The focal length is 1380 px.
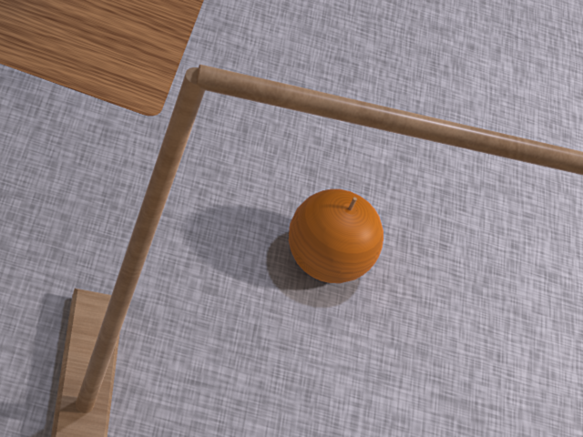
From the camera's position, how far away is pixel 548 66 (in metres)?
1.096

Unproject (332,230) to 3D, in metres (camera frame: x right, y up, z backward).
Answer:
(0.025, -0.008, -0.849)

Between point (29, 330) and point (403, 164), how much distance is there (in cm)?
30.9

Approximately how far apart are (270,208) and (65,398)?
0.703ft

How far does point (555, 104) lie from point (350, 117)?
522 mm

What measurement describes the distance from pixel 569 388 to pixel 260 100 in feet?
1.331

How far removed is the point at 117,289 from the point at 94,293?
0.140m

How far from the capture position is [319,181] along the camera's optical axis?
943 mm

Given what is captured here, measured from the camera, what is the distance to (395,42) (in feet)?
3.475

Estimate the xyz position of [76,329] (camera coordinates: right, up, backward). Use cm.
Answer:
(-12.4, -6.4, -79.7)

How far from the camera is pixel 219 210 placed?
901 millimetres

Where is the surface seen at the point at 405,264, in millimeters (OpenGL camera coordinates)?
(76, -31, -919)

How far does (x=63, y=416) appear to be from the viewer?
0.758 m

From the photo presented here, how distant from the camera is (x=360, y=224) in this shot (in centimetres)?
85.4

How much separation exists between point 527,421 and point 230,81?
39.1 cm

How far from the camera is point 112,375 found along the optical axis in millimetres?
785

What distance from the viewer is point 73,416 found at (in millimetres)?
760

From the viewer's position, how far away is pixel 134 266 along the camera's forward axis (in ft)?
2.170
